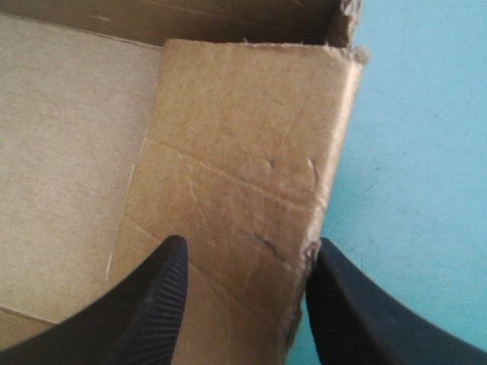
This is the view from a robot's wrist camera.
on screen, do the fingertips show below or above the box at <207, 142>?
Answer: Below.
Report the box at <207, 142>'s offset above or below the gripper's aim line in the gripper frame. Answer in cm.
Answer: Up by 3.0 centimeters.
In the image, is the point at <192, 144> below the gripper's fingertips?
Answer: No.
